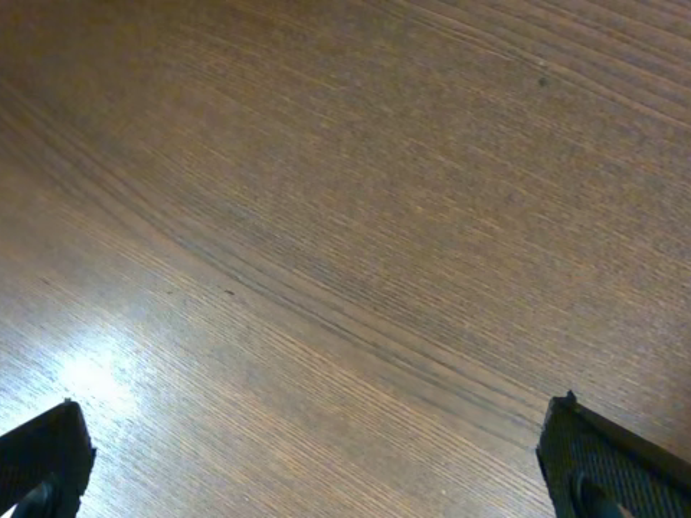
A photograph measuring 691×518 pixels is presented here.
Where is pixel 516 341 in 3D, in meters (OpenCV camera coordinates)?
(0.084, 0.041, 0.234)

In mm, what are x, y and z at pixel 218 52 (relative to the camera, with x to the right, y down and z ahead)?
(-73, -118, 263)

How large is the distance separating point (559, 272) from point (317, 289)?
12.1cm

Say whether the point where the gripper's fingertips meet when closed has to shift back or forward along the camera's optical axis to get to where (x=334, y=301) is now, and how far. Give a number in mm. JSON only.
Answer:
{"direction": "forward", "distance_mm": 158}

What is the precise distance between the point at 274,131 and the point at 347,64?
0.053 meters

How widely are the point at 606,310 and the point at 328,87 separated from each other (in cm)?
17.7

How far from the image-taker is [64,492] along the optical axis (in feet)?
0.271

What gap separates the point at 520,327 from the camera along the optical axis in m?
0.234

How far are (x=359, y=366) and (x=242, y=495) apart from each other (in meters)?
0.108

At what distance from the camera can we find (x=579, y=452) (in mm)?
84

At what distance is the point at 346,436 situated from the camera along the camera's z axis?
0.836ft

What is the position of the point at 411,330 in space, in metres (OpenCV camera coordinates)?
(0.034, 0.037, 0.245)

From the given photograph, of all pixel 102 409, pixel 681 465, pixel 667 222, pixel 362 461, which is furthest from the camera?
pixel 102 409

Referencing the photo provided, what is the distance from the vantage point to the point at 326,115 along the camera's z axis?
251mm

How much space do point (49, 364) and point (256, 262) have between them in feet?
0.538

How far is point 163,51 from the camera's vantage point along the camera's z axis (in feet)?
0.886

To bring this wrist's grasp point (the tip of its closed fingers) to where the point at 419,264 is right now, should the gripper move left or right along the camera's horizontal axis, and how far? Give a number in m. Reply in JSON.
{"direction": "right", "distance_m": 0.044}

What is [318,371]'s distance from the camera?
25.7 cm

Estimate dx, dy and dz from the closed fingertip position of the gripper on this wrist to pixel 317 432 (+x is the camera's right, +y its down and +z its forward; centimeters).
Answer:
(-0.9, 6.2, 16.4)

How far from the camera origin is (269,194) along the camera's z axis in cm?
25.9

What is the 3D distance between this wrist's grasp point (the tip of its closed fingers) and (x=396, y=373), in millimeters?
158

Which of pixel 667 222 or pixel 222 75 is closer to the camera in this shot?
pixel 667 222

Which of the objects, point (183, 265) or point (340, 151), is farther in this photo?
point (183, 265)

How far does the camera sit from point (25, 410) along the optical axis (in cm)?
30.2

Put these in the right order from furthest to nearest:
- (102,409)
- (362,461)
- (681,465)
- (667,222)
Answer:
(102,409) > (362,461) > (667,222) > (681,465)

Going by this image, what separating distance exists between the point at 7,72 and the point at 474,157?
30.3 cm

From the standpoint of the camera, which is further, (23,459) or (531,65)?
(531,65)
